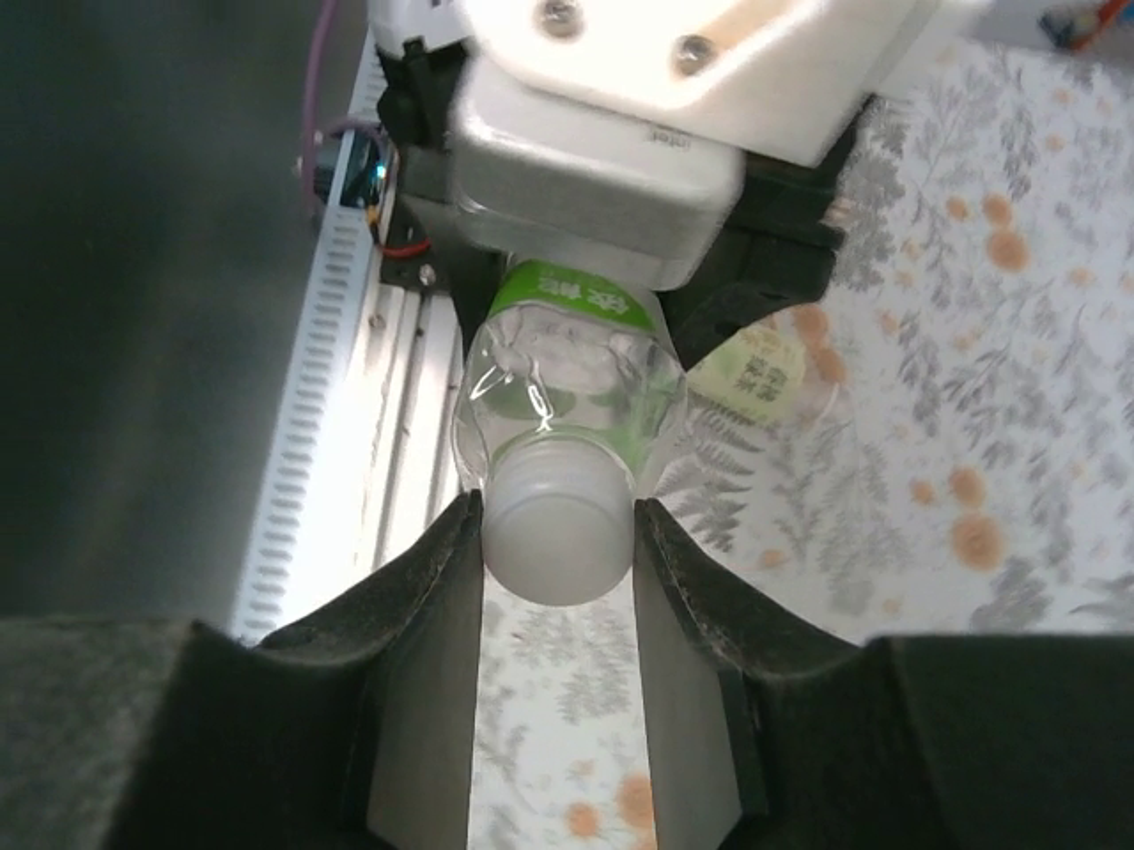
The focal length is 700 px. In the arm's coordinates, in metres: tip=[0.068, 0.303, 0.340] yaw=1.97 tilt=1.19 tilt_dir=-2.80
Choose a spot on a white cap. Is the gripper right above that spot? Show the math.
White cap: at (555, 528)
Spot straight below the gripper: (562, 511)
Gap right in the picture ≈ -0.002 m
Gap up in the picture ≈ -0.006 m
Picture right, in the arm's axes = (cos(yaw), sin(yaw)) = (cos(1.97), sin(1.97)) = (-0.389, 0.921)
Picture up, in the arm's axes = (-sin(yaw), cos(yaw)) = (-0.921, -0.389)
Move = gap right · picture right + gap up · picture up = -0.002 · (-0.389, 0.921) + (-0.006) · (-0.921, -0.389) = (0.006, 0.000) m
Target = tip + move = (0.068, 0.303) + (0.006, 0.000) = (0.074, 0.303) m
Length of the move = √(0.006² + 0.000²) = 0.006 m
Lined up (within 0.02 m)? 0.006 < 0.02, so yes
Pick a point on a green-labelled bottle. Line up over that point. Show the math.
Green-labelled bottle: at (567, 381)
Spot straight below the gripper: (562, 511)
Gap right in the picture ≈ 0.002 m
Gap up in the picture ≈ 0.033 m
Picture right, in the arm's axes = (cos(yaw), sin(yaw)) = (cos(1.97), sin(1.97)) = (-0.389, 0.921)
Picture up, in the arm's axes = (-sin(yaw), cos(yaw)) = (-0.921, -0.389)
Move = gap right · picture right + gap up · picture up = 0.002 · (-0.389, 0.921) + 0.033 · (-0.921, -0.389) = (-0.031, -0.011) m
Target = tip + move = (0.068, 0.303) + (-0.031, -0.011) = (0.037, 0.292) m
Length of the move = √((-0.031)² + (-0.011)²) = 0.033 m
Already lined up (within 0.02 m)? 0.033 ≥ 0.02, so no
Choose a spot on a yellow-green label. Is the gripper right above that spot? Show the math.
Yellow-green label: at (762, 372)
Spot straight below the gripper: (562, 511)
Gap right in the picture ≈ 0.172 m
Gap up in the picture ≈ 0.151 m
Picture right, in the arm's axes = (cos(yaw), sin(yaw)) = (cos(1.97), sin(1.97)) = (-0.389, 0.921)
Picture up, in the arm's axes = (-sin(yaw), cos(yaw)) = (-0.921, -0.389)
Move = gap right · picture right + gap up · picture up = 0.172 · (-0.389, 0.921) + 0.151 · (-0.921, -0.389) = (-0.206, 0.100) m
Target = tip + move = (0.068, 0.303) + (-0.206, 0.100) = (-0.138, 0.403) m
Length of the move = √((-0.206)² + 0.100²) = 0.229 m
Lined up (within 0.02 m)? 0.229 ≥ 0.02, so no
